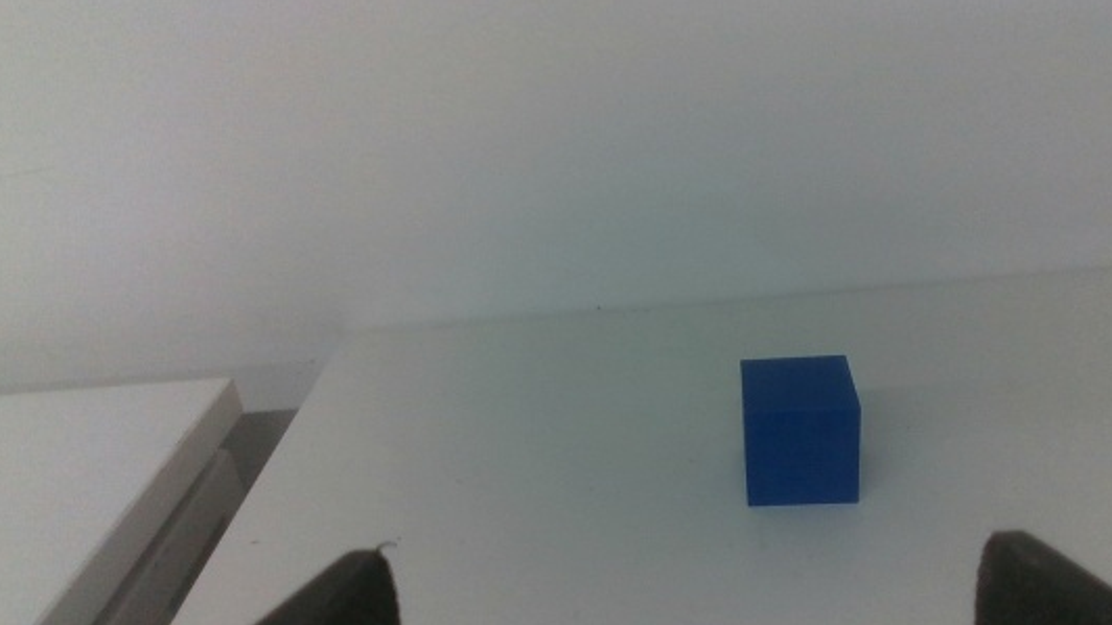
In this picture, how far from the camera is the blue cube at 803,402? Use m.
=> 0.404 m
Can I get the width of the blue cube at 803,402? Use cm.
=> 4.8 cm
